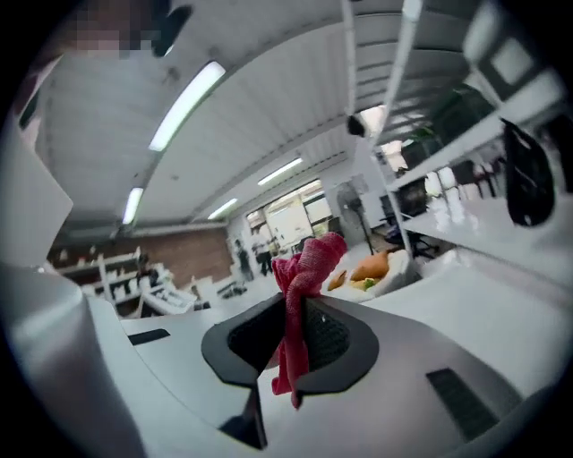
true distance the surface at 187,165 to the surface at 389,165 - 544 cm
the surface at 346,161 vs the surface at 187,165 closest - The surface at 187,165
the surface at 389,165-the surface at 224,118 closer to camera - The surface at 224,118
additional distance the surface at 286,114 beyond the surface at 389,238 - 44 cm
the surface at 201,154 camera depth - 205 cm
3D distance between the surface at 201,154 and the surface at 286,114 - 169 cm
